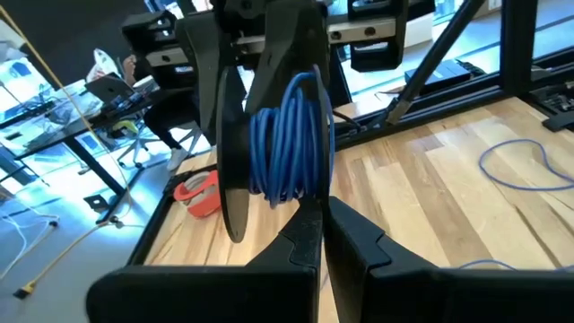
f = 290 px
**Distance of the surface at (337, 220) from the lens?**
8.4 cm

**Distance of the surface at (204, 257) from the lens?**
48.9 cm

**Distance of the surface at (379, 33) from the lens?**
17.7 cm

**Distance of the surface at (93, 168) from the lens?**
261.3 cm

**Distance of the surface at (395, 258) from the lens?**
6.1 cm

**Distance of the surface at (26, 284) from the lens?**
219.7 cm

